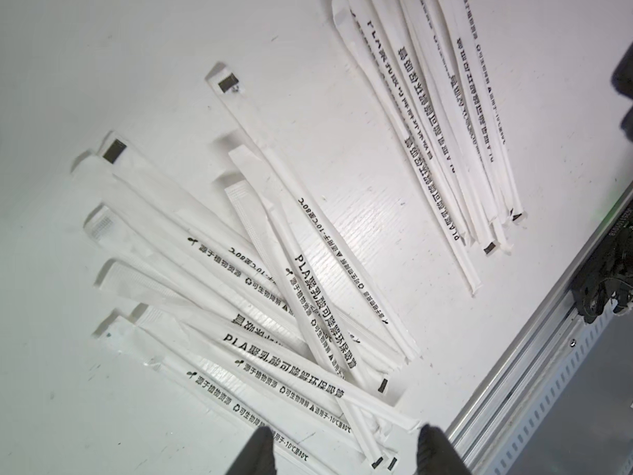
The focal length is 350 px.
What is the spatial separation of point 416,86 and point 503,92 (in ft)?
0.292

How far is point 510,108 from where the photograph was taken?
27.1 cm

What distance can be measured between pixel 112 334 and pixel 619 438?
0.726 m

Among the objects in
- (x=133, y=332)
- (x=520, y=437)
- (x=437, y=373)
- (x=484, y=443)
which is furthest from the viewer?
(x=520, y=437)

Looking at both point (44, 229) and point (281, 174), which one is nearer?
point (44, 229)

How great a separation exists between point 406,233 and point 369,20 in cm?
13.0

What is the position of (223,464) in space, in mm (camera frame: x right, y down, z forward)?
(-58, 136, 229)

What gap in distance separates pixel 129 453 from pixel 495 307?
298mm

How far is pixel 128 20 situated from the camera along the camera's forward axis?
16.7 centimetres

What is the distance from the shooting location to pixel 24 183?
164 millimetres

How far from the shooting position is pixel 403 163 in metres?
0.239

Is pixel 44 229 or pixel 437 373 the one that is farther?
pixel 437 373

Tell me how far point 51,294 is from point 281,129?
13.3 cm

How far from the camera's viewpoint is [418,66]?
0.752 feet

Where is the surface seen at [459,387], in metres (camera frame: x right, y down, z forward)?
(0.137, 0.133, 0.315)

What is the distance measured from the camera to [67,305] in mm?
178

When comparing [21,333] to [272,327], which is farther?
[272,327]

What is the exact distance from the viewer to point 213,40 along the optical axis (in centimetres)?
18.1

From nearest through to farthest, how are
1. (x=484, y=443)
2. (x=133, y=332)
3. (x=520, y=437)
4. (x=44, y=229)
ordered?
1. (x=44, y=229)
2. (x=133, y=332)
3. (x=484, y=443)
4. (x=520, y=437)

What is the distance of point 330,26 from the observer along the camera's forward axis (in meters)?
0.202

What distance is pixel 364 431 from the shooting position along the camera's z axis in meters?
0.266

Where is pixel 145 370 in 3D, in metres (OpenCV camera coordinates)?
(-0.090, 0.067, 0.198)

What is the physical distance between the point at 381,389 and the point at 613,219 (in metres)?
0.344
